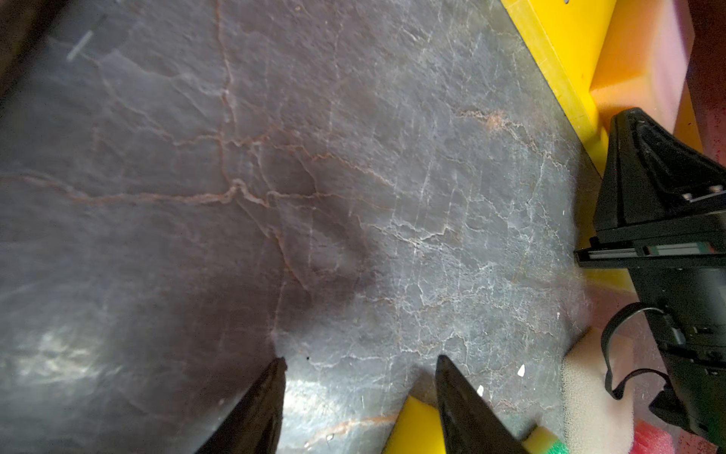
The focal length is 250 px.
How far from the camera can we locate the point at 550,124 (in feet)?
0.625

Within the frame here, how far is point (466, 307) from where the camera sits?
0.155 m

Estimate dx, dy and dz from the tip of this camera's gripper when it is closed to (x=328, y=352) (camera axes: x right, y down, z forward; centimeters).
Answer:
(-1.3, 0.1, 1.8)

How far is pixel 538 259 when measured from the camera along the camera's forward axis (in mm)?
193

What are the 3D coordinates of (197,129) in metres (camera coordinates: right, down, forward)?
(-0.054, -0.029, 0.084)

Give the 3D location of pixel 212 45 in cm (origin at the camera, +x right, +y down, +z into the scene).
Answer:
(-4.9, -5.6, 8.5)

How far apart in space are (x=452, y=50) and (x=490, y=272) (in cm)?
12.4

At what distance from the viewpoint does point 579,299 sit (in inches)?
9.12

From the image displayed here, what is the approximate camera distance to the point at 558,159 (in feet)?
0.655

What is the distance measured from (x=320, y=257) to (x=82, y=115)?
8.2 centimetres

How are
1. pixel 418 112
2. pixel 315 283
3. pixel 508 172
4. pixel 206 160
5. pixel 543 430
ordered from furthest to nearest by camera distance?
pixel 543 430 → pixel 508 172 → pixel 418 112 → pixel 315 283 → pixel 206 160

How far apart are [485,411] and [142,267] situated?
0.107m

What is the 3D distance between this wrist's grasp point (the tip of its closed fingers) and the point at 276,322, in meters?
0.036

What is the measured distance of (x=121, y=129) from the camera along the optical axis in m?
0.075

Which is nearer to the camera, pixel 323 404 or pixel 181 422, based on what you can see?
pixel 181 422

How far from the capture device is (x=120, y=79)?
0.074 metres

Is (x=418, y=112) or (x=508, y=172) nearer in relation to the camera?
(x=418, y=112)

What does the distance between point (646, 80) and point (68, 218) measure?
305 mm

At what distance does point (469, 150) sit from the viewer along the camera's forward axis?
0.489 ft

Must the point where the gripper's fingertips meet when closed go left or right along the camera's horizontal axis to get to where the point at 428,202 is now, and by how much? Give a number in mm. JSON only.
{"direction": "right", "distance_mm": 37}

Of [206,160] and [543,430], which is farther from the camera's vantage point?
[543,430]

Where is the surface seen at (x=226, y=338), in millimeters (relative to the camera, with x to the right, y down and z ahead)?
(-48, 38, 92)

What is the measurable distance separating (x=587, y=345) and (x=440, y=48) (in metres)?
0.268

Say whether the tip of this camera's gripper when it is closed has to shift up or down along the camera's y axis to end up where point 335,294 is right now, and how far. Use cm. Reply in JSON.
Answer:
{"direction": "up", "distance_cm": 2.3}

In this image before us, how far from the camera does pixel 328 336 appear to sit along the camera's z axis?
11.1cm

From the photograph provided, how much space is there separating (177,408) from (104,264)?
50mm

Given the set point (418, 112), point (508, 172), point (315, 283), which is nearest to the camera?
point (315, 283)
